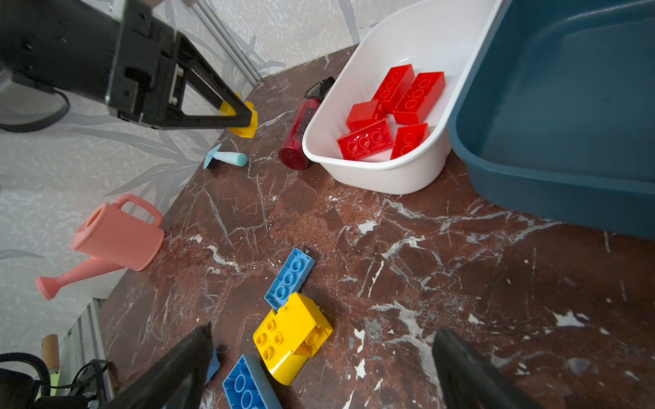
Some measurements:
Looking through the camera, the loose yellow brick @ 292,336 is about 8 in away.
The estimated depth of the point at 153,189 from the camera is 25 in.
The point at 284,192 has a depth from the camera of 14 in.
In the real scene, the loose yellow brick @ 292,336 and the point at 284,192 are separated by 8 in, point to point.
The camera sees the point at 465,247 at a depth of 8 in.
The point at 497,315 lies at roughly 6 in from the camera.
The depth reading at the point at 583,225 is 6 in.
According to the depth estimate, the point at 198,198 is 21 in from the camera.
